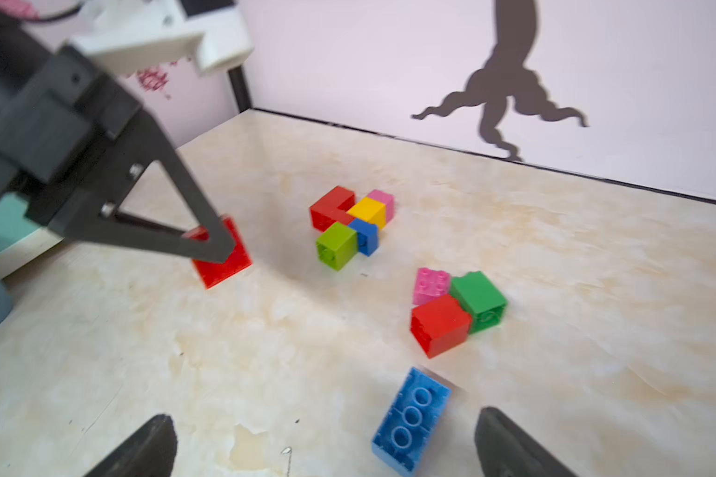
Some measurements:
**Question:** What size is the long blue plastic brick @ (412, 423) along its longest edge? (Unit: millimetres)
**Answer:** 68

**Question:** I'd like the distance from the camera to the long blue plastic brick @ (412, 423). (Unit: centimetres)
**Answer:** 23.3

